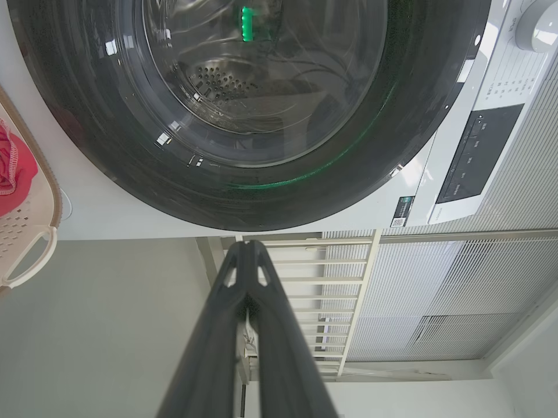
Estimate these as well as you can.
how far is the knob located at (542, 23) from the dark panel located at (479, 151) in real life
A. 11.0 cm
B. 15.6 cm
B
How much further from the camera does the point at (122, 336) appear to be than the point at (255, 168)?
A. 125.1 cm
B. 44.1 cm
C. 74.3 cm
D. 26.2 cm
B
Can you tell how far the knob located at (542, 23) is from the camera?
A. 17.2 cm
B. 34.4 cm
B
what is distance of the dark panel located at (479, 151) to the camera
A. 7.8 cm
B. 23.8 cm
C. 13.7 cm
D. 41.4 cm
D
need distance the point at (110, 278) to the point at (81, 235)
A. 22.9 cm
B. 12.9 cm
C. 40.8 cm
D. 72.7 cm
C
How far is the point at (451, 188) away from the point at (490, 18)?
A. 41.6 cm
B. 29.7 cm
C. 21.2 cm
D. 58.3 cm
C
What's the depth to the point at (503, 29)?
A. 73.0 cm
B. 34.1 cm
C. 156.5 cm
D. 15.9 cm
B
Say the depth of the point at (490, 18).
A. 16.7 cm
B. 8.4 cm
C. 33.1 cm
C
